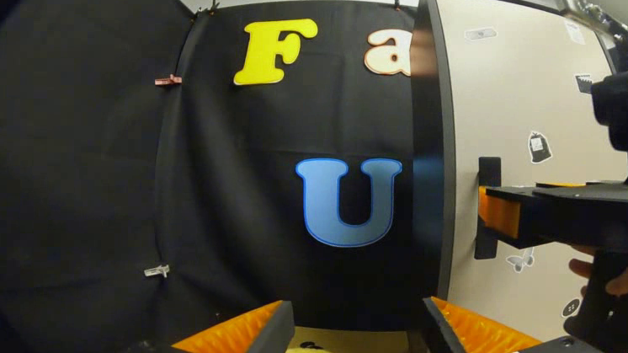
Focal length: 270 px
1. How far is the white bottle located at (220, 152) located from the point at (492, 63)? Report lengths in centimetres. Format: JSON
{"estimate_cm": null}
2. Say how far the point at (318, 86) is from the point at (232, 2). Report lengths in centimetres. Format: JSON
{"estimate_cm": 63.3}
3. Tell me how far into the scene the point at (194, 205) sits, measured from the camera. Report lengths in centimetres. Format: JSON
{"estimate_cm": 83.1}
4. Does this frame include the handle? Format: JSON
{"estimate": true}
